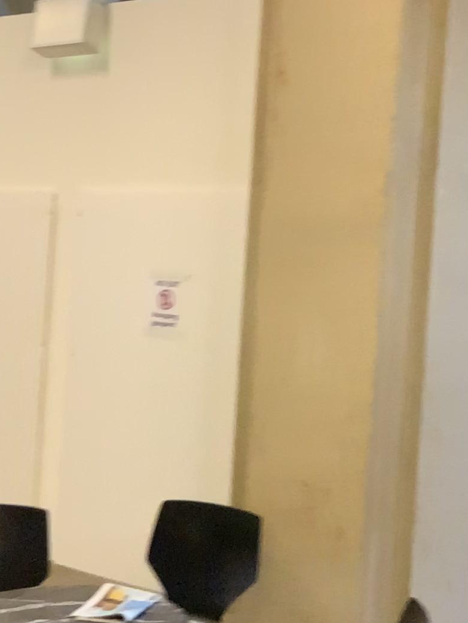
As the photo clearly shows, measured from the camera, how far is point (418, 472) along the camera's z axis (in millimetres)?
3530

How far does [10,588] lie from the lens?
3199 millimetres

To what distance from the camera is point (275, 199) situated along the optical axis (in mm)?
3556

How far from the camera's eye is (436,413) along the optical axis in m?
3.53

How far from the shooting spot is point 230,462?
15.3 ft

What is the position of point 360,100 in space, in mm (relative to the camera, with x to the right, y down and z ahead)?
(446, -745, 3369)

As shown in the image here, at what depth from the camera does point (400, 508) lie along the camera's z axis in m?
3.45

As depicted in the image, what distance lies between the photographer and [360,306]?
11.0ft

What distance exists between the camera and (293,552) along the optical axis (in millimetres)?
3497

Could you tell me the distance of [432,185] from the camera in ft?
11.2

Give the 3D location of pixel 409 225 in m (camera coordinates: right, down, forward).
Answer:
(0.62, -0.30, 3.34)

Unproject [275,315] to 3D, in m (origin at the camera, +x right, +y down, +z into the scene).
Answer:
(0.15, 0.01, 3.55)
